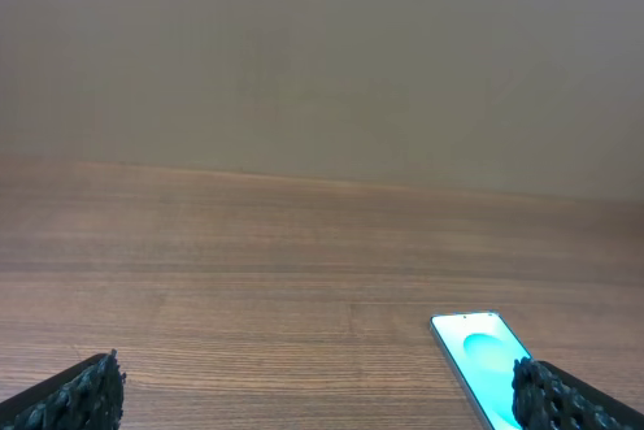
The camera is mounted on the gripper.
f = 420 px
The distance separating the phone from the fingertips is 0.29m.
